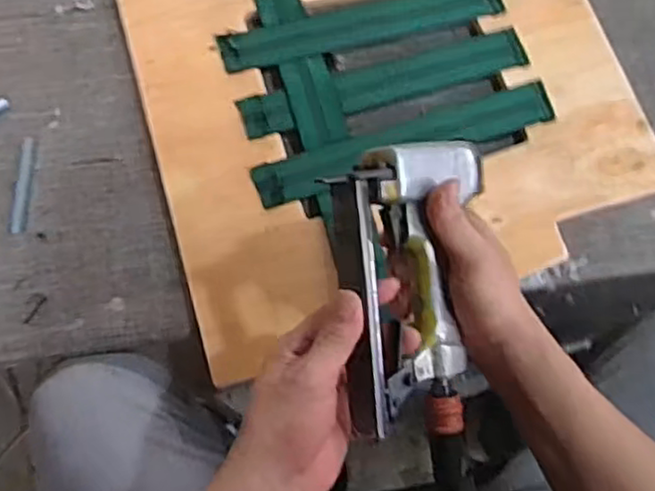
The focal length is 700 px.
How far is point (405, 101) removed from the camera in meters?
0.715

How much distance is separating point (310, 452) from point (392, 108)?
0.394 meters

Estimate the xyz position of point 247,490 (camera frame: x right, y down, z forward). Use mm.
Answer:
(-48, 148, 421)

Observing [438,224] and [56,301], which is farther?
[56,301]

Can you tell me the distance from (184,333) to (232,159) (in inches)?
6.76

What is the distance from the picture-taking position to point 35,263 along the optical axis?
65.5 cm

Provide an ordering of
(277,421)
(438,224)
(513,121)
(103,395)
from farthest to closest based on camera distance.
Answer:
(513,121) > (103,395) > (438,224) > (277,421)

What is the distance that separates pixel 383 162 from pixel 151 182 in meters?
0.300

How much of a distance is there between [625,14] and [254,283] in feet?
1.580

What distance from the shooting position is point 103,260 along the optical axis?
0.659 metres

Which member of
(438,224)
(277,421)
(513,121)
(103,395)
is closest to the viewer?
(277,421)

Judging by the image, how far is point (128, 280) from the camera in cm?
65.2

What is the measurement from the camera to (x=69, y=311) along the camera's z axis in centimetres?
64.1

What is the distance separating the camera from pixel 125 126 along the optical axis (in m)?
0.699

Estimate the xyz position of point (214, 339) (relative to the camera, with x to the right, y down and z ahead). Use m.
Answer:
(-0.100, 0.083, 0.617)

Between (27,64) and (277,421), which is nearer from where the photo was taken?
(277,421)

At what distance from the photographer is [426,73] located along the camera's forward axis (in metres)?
0.719

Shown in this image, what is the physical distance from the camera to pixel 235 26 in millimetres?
719

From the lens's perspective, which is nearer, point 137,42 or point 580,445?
point 580,445

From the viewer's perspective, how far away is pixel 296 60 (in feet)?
2.316

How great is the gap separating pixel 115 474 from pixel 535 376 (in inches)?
13.87

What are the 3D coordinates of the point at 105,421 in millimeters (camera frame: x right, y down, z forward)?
(-193, 153, 605)

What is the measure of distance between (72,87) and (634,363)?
24.07 inches
